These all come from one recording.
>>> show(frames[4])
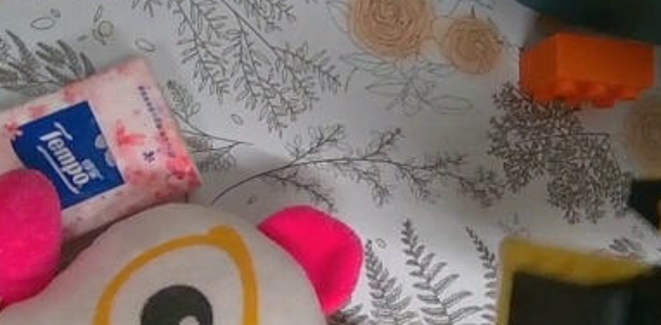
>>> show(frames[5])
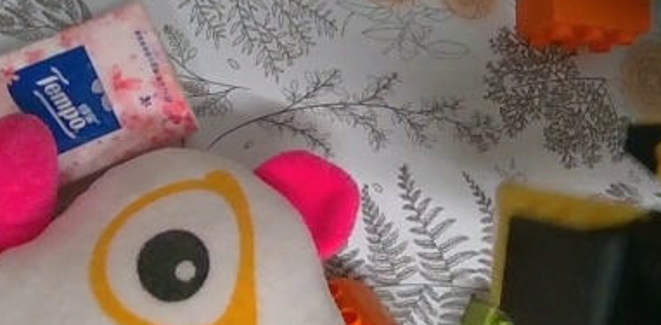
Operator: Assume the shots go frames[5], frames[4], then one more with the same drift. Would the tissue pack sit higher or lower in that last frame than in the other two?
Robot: lower
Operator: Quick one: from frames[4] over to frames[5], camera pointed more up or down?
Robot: down
